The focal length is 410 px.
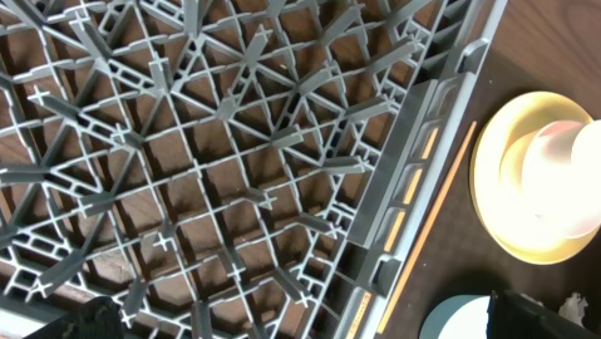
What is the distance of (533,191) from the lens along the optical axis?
1.316 ft

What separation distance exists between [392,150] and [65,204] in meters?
0.288

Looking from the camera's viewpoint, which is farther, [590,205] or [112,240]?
[590,205]

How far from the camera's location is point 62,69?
1.084 feet

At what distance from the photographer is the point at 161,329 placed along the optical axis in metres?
0.343

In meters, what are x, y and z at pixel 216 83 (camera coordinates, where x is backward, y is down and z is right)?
(-0.358, -0.075, -0.074)

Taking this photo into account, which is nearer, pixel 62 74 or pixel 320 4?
pixel 62 74

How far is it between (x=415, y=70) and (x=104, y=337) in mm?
379

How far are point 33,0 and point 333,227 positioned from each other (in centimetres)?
31.1

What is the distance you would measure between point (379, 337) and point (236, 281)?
15.8 cm

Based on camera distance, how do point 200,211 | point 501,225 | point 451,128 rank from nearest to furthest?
point 451,128
point 200,211
point 501,225

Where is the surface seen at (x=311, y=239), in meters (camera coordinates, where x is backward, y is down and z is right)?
(-0.375, 0.064, 0.010)

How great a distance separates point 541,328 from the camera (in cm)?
7.5

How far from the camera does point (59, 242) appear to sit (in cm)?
32.2

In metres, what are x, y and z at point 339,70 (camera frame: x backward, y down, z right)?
(-0.383, -0.092, 0.036)

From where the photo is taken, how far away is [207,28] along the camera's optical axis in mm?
355

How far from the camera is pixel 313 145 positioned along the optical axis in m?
0.378

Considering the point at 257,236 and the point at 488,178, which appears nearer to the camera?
the point at 257,236

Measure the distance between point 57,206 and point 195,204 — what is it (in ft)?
0.355

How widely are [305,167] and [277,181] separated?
0.029 metres

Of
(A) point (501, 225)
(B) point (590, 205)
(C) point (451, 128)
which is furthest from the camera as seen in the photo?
(A) point (501, 225)

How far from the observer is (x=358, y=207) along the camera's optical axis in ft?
1.268

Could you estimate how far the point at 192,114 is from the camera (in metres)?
0.355
